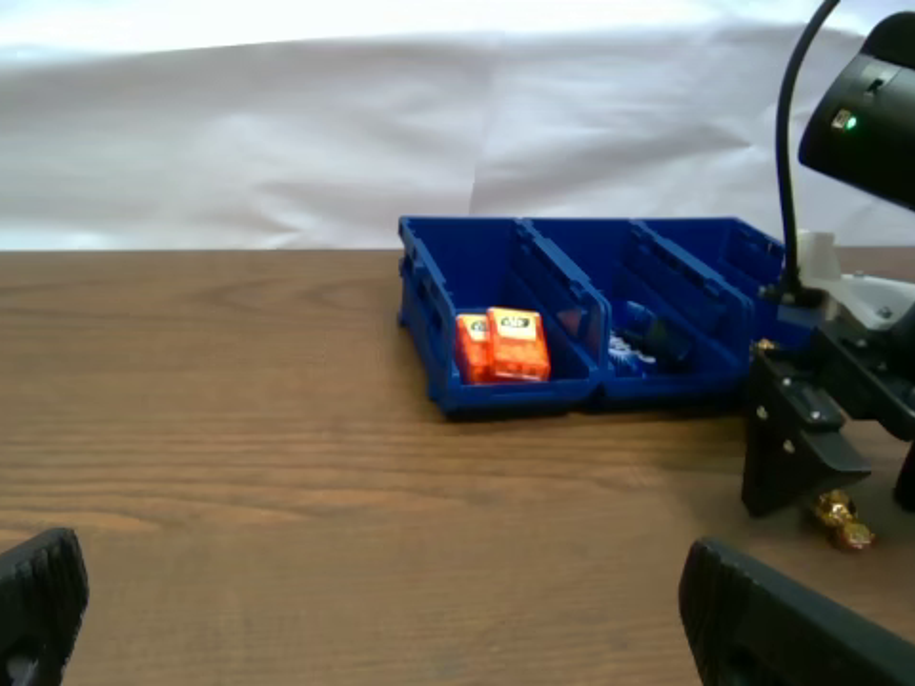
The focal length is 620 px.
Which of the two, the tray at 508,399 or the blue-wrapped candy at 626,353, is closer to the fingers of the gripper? The tray.
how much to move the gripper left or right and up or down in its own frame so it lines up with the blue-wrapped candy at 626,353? Right 6 inches and down 5 inches.
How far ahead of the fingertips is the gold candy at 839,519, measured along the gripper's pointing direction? 8 inches.
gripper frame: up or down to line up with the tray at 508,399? Down.
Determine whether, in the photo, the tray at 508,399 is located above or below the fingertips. Above.
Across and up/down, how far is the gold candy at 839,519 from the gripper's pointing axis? Right 9 inches and down 6 inches.
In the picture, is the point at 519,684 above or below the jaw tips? Below.
